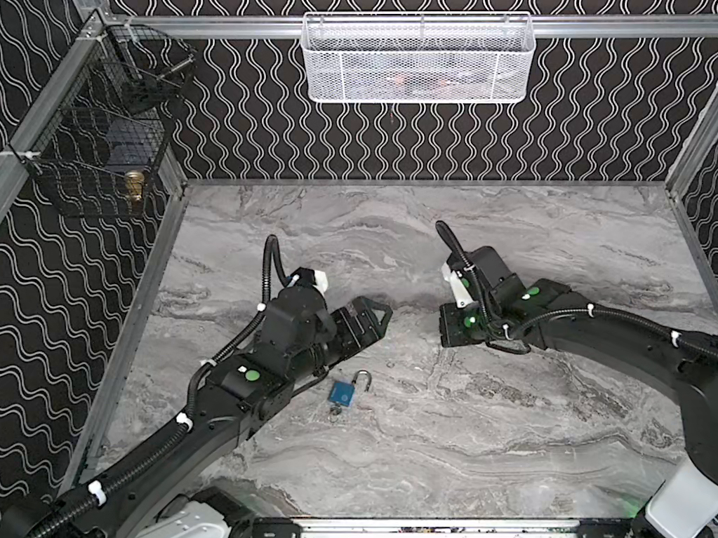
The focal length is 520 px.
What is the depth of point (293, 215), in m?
1.162
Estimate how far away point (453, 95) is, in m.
0.924
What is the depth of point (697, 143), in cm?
113.6
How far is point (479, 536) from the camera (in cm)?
77.9
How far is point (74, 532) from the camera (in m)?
0.416
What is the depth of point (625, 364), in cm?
54.9
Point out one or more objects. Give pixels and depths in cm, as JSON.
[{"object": "blue padlock", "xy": [342, 393], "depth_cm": 90.2}, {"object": "white wire basket", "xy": [485, 62], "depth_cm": 95.8}, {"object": "brass padlock in basket", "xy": [135, 179], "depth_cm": 82.2}, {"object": "black wire basket", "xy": [99, 151], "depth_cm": 94.5}]
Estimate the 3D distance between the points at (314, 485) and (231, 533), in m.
0.191
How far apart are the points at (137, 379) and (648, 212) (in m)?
1.097
